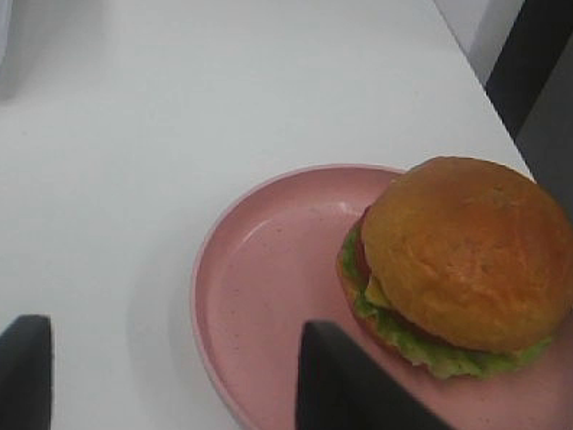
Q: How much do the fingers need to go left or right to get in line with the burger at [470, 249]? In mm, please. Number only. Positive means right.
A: +137
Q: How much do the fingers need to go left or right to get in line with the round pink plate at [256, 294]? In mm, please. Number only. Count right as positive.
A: +48
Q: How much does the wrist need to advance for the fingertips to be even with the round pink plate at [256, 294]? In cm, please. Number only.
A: 25.7
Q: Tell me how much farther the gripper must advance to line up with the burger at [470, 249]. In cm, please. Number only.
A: 19.7
